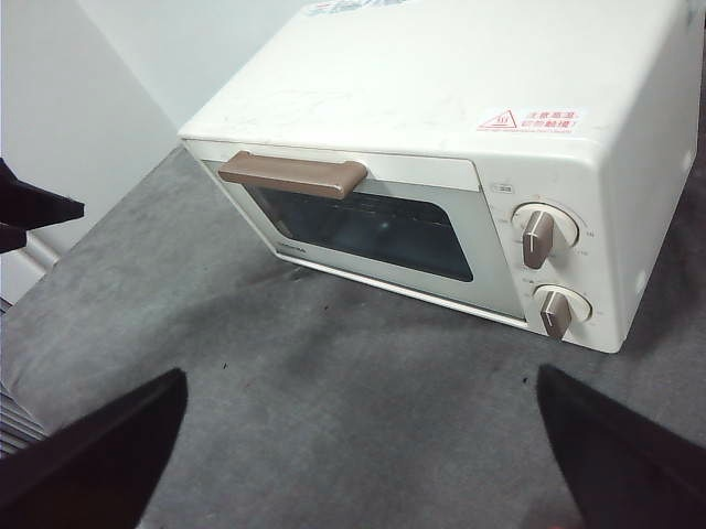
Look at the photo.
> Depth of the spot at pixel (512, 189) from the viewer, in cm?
Around 26.7cm.
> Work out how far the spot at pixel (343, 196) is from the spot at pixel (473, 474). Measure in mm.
217mm or so.
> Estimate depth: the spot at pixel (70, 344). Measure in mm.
It's roughly 663mm from the lens.
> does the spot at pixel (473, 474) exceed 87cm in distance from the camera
No
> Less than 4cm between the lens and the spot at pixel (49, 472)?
No
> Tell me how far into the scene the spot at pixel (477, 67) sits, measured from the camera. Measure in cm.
Estimated at 31.0cm.
